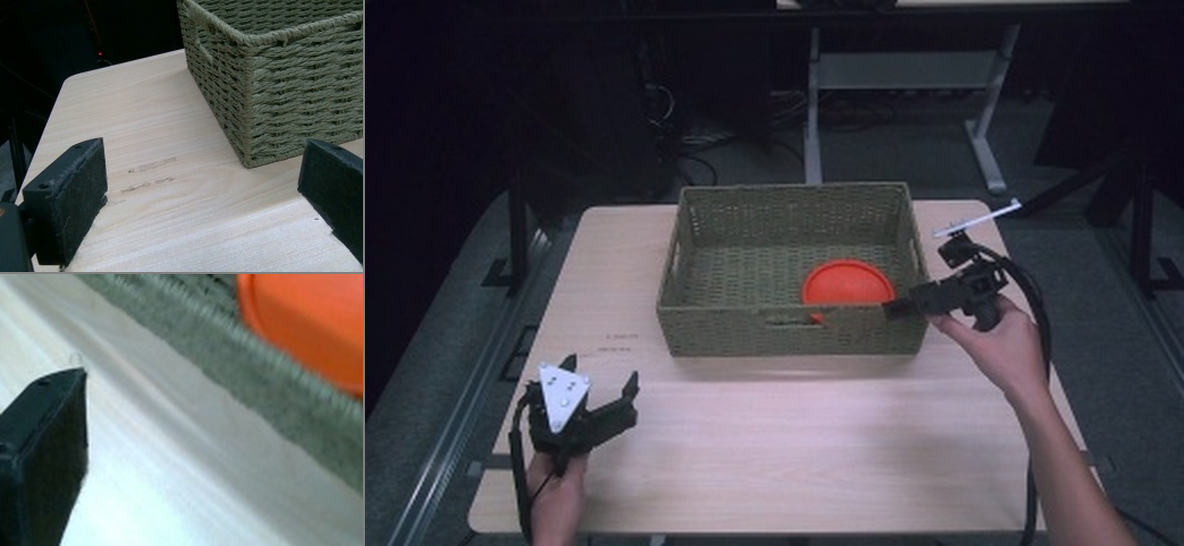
Is pixel (281, 306) more than 20 inches from where the picture was taken?
=> No.
Estimate the distance from the camera to pixel (106, 314).
=> 13 inches.
Pixel (279, 387) vs pixel (142, 449): is the first one farther from the camera?
=> No.
the depth at pixel (262, 304)?
=> 10 inches.
Estimate depth: pixel (283, 464).
=> 10 inches.
Compute the depth of pixel (260, 448) in camera coordinates.
=> 10 inches.
